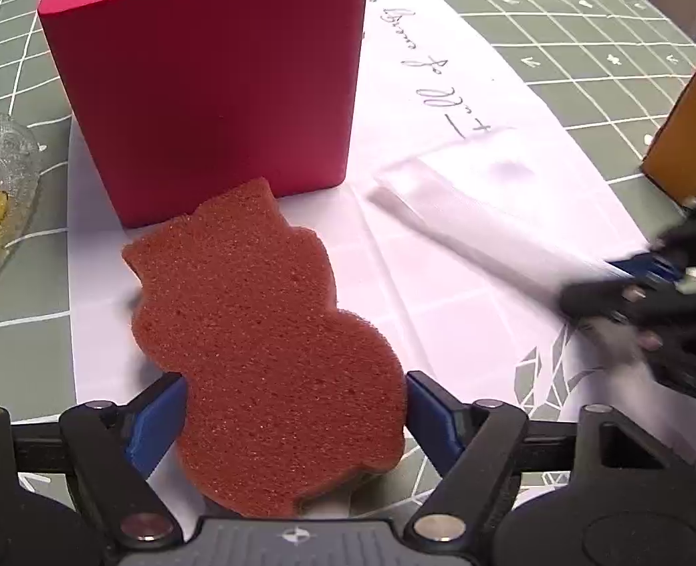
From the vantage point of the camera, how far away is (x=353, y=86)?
19.8 centimetres

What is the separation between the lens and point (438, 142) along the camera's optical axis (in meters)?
0.270

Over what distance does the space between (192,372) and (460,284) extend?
0.417 ft

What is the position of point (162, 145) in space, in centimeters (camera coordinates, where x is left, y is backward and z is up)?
(7.4, -18.7, 5.6)

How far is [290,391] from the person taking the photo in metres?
0.143

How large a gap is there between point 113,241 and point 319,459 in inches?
5.85

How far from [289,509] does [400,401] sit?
0.044 m

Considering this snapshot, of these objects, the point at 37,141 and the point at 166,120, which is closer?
the point at 166,120

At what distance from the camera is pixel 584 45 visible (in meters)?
0.358

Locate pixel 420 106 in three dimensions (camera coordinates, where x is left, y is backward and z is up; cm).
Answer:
(-4.5, -28.5, 10.5)

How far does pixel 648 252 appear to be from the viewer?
180mm

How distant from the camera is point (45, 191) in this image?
229 millimetres

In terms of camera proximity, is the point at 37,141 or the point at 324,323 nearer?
the point at 324,323

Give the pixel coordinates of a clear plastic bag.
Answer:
[481,217]

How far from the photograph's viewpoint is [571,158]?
276 millimetres

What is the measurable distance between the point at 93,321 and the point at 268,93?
0.398 feet

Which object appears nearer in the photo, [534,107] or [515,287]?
[515,287]

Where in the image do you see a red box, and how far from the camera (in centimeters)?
[206, 37], 15.4 centimeters

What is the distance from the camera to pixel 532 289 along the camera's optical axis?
0.224 m
